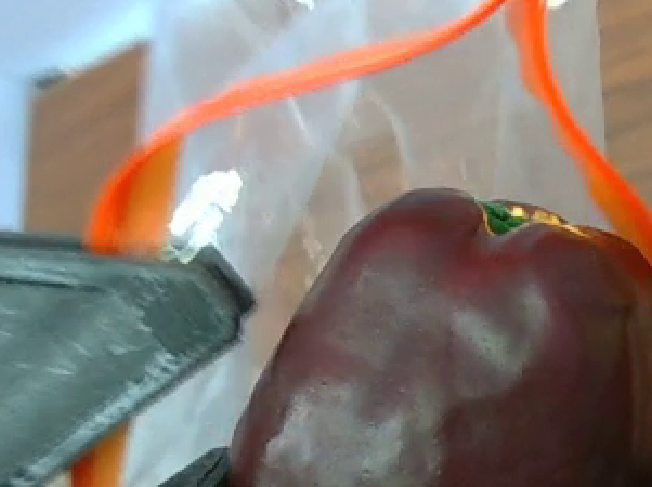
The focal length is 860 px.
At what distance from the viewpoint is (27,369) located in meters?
0.133

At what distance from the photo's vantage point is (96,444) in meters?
0.134

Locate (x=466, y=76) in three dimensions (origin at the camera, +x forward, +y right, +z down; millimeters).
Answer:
(435, 71, -83)

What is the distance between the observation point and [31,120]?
827mm

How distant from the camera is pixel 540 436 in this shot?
108 millimetres

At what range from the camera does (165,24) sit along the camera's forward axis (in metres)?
0.669

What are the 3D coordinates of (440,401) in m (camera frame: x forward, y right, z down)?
(0.111, 0.015, 0.021)

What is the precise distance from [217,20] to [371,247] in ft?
1.705

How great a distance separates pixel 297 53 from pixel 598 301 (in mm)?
449

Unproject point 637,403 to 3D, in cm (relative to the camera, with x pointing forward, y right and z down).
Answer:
(11.4, 4.4, 2.2)

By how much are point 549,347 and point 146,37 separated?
625mm

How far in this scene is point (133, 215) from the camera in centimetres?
14.0

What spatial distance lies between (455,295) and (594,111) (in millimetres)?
287

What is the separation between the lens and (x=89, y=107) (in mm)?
744

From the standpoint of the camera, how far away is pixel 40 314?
13.3cm

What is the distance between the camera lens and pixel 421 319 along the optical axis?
0.116m

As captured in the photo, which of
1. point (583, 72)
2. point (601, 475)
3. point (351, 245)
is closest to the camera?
point (601, 475)

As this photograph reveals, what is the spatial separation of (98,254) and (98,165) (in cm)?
60.2

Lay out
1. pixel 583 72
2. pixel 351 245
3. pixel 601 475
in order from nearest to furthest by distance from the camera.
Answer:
pixel 601 475, pixel 351 245, pixel 583 72

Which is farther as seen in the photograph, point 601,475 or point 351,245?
point 351,245

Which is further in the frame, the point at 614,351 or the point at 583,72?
the point at 583,72

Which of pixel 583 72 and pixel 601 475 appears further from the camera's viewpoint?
pixel 583 72

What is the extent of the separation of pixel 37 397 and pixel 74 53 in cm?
67.7
